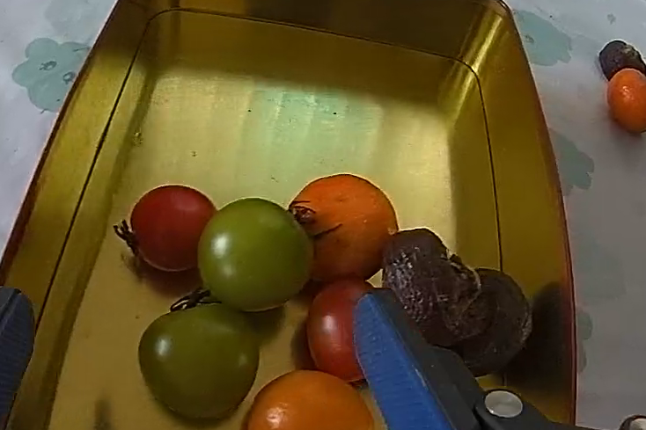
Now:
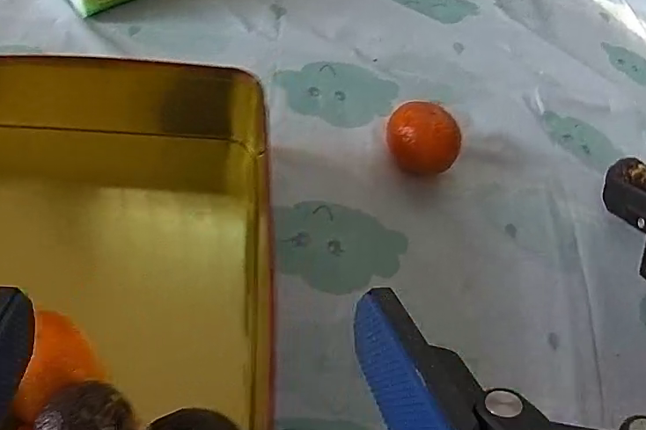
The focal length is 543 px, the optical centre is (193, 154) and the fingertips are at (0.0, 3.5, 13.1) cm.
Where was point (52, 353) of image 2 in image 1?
[370, 209]
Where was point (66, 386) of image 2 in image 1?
[395, 235]
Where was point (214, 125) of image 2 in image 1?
[446, 43]
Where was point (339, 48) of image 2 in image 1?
[522, 1]
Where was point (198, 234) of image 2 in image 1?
[418, 140]
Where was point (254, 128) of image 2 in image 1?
[487, 51]
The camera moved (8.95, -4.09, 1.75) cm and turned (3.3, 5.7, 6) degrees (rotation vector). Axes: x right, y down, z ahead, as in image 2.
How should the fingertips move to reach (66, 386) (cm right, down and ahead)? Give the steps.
Same point in image 1: (395, 235)
Lens distortion: too large to triangulate
Depth by eye: about 14.8 cm
Right of the camera: about -3.8 cm
Down from the camera: about 6.9 cm
Offset = (right, down, depth) - fingertips = (-3.8, 6.9, 14.8) - (0.0, 3.5, 13.1) = (-3.8, 3.4, 1.7) cm
Between the fingers? no
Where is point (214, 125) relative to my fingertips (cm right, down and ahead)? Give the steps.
Same point in image 1: (446, 43)
Lens distortion: too large to triangulate
Depth by eye: about 24.9 cm
Right of the camera = (x - centre x) * depth / focal length = (214 - 193) * 24.9 / 543 = 1.0 cm
Down from the camera = (y - centre y) * depth / focal length = (125 - 154) * 24.9 / 543 = -1.3 cm
Offset = (right, down, depth) - fingertips = (1.0, -1.3, 24.9) - (0.0, 3.5, 13.1) = (1.0, -4.8, 11.8) cm
Between the fingers? no
